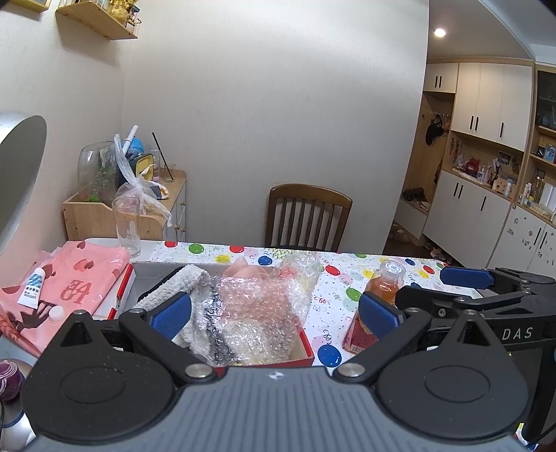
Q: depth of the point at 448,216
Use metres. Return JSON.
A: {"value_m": 2.315}
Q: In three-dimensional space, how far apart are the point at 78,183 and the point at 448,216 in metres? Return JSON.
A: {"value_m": 2.959}
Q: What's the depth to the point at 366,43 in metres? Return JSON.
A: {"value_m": 1.074}
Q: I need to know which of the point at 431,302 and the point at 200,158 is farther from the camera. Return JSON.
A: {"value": "point at 200,158"}
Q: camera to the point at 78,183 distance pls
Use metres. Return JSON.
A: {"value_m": 0.599}
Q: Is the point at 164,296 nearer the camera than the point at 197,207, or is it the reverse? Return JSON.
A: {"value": "point at 164,296"}
